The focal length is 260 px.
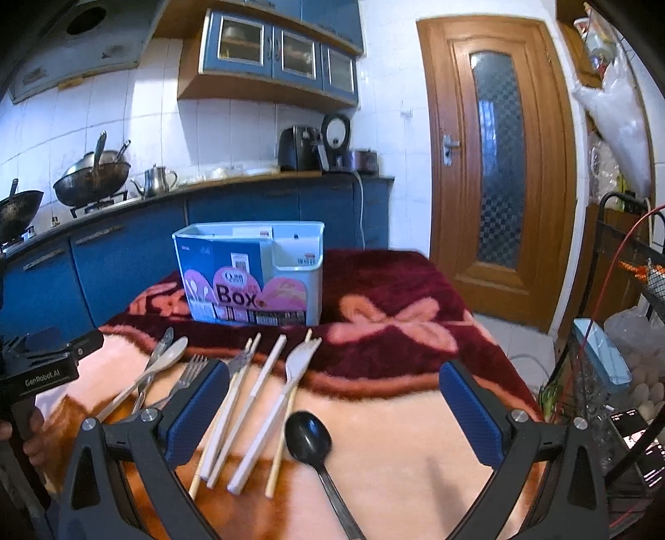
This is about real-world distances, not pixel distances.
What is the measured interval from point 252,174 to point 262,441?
1.162m

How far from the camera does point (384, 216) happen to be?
1526 mm

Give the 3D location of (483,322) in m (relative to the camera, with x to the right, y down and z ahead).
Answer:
(0.878, 0.203, 1.300)

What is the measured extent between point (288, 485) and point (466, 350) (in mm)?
205

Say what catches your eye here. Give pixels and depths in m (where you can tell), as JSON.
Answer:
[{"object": "pale plastic fork", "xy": [301, 362], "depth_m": 0.216}, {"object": "metal fork", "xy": [189, 374]}, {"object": "black spoon", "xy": [309, 432], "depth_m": 0.145}, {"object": "kettle", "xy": [160, 179], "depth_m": 0.840}, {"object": "wooden door", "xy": [495, 166], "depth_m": 1.042}, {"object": "chopsticks", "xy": [245, 407], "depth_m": 0.177}]

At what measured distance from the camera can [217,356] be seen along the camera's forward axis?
0.241m

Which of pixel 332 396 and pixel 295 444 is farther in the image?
pixel 332 396

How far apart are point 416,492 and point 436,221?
4.831ft

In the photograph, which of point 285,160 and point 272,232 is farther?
point 285,160

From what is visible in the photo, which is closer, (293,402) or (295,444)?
(295,444)

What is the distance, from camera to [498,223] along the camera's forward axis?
114.8cm

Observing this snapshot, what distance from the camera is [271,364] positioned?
224mm

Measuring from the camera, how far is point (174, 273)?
0.507 meters

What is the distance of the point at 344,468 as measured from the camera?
131 mm

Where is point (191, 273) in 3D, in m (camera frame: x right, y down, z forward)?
(-0.176, -0.018, 0.281)

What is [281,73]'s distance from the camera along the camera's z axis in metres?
0.898

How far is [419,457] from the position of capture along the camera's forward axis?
0.434ft

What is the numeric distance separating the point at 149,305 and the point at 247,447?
0.370 metres
